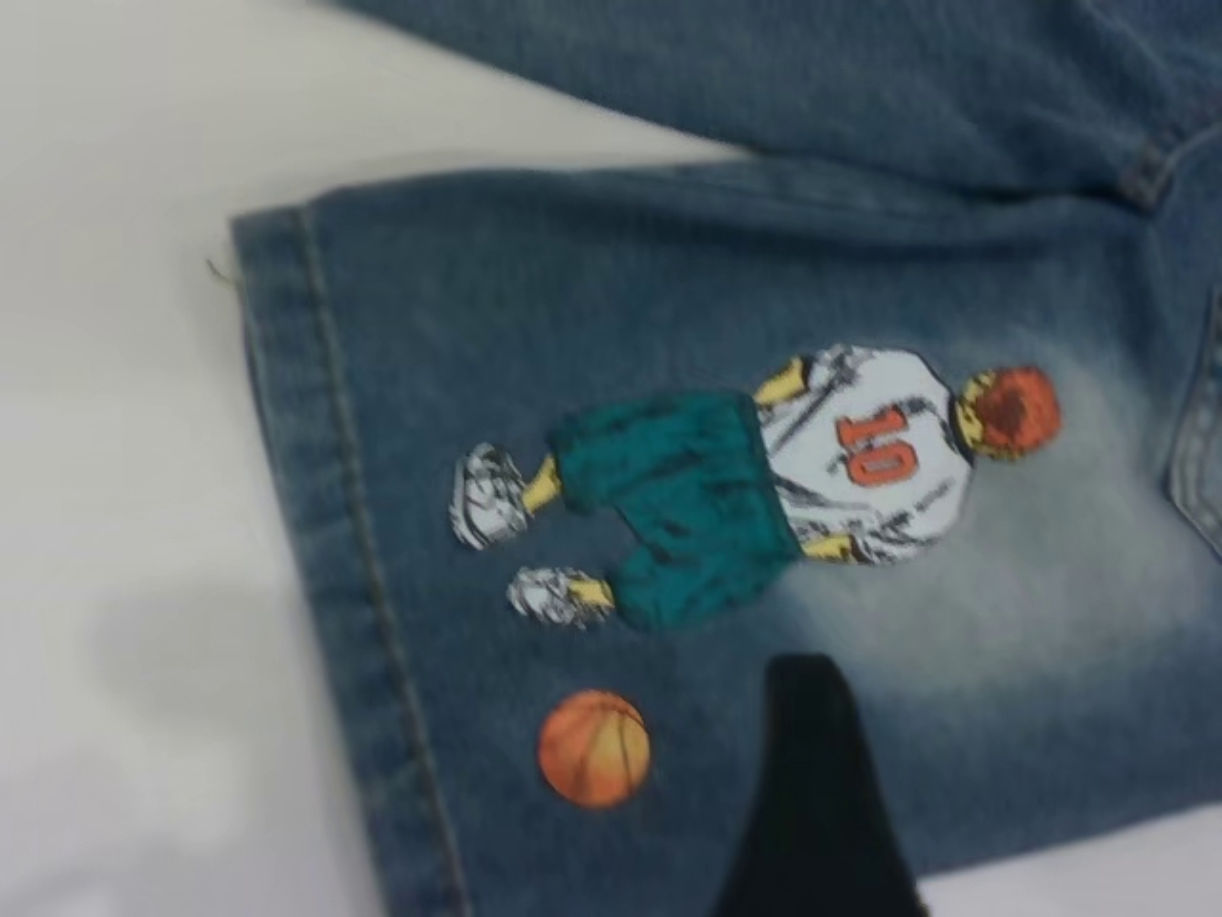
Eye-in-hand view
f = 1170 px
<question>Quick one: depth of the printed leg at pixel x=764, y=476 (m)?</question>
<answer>0.282 metres.</answer>
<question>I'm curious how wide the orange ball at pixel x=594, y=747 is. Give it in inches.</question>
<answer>1.0 inches.</answer>
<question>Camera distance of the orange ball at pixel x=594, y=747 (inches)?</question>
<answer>10.3 inches.</answer>
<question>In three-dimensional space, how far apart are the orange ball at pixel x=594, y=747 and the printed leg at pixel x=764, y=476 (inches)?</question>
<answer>3.0 inches.</answer>
